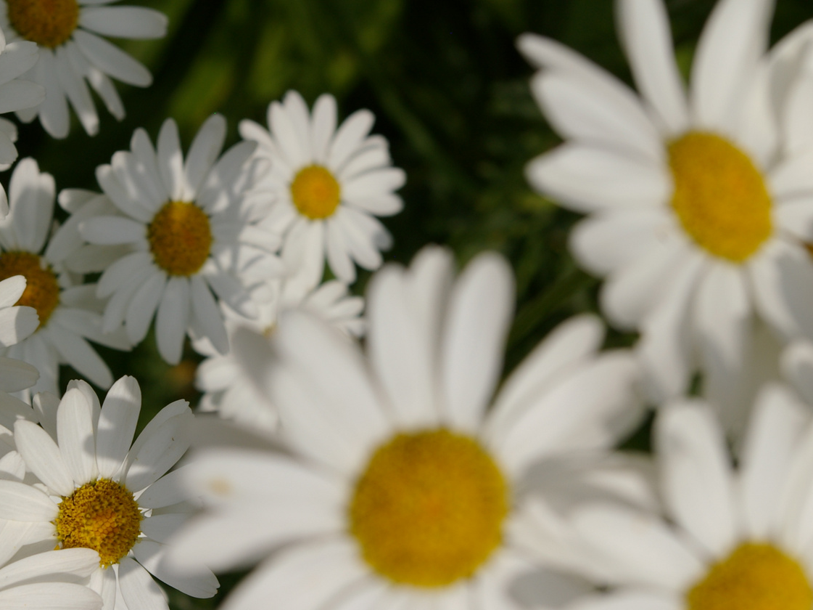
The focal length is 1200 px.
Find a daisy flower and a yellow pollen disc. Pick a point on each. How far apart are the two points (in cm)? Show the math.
Daisy flower: at (401, 508), depth ≈ 10.5 cm
Yellow pollen disc: at (428, 508), depth ≈ 10.5 cm
Offset in the image plane ≈ 0.2 cm
Depth offset = 10.5 - 10.5 = 0.0 cm
Total distance = √(offset in the image plane² + depth offset²) = √(0.2² + 0.0²) = 0.2 cm
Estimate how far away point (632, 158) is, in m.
0.11
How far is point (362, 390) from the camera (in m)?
0.11
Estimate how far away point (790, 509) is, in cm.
10.6
